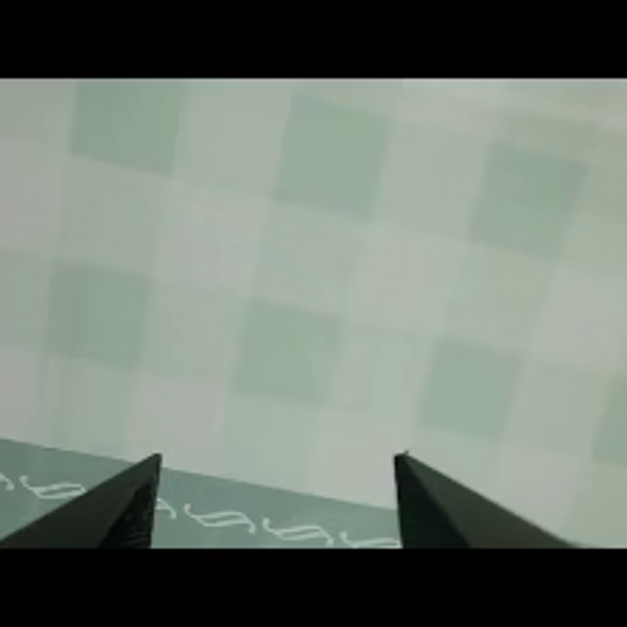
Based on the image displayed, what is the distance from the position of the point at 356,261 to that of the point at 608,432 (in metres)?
0.14

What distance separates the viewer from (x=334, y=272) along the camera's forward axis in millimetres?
263

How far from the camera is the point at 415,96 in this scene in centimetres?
24.9

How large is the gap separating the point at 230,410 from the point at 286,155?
4.22 inches

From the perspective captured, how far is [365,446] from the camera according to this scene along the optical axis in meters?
0.28

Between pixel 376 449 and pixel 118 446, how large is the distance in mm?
112

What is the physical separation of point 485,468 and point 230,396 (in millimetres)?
118

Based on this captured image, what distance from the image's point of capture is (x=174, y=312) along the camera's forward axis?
10.37 inches

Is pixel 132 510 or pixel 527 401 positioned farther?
pixel 527 401

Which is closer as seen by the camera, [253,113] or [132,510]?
[132,510]

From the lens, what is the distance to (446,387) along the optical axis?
27.6 cm

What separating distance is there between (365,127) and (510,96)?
5.8 cm

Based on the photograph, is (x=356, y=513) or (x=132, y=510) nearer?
(x=132, y=510)

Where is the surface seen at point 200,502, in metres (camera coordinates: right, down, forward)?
(-0.032, 0.068, 0.282)

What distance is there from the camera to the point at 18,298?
0.26 metres

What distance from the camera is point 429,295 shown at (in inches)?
10.53

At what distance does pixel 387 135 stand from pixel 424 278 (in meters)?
0.06

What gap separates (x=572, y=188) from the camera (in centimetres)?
26.1

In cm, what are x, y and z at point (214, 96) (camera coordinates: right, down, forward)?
(-2.2, -9.7, 24.5)

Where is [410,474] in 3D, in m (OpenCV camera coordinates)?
(0.039, 0.035, 0.180)

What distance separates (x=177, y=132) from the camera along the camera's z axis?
0.25 metres
